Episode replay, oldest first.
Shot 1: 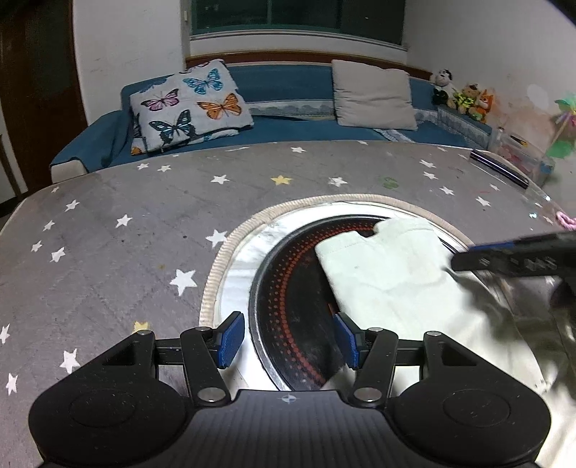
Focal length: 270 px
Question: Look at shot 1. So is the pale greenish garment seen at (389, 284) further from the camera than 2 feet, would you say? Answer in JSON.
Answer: {"result": false}

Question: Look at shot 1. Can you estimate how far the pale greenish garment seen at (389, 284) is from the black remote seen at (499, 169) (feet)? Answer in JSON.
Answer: {"result_ft": 1.7}

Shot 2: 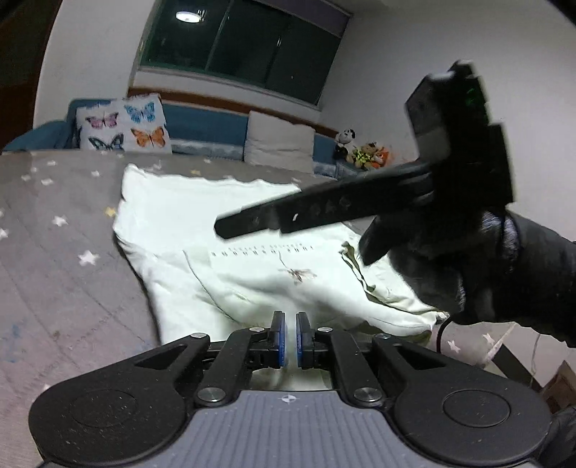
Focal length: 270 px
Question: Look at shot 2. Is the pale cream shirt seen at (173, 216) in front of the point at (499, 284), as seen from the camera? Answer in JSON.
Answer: {"result": false}

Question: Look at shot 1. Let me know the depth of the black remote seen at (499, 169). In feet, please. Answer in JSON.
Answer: {"result_ft": 1.5}

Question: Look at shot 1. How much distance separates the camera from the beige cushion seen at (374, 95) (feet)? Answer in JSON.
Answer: {"result_ft": 4.9}

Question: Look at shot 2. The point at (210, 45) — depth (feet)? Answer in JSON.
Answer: {"result_ft": 6.5}

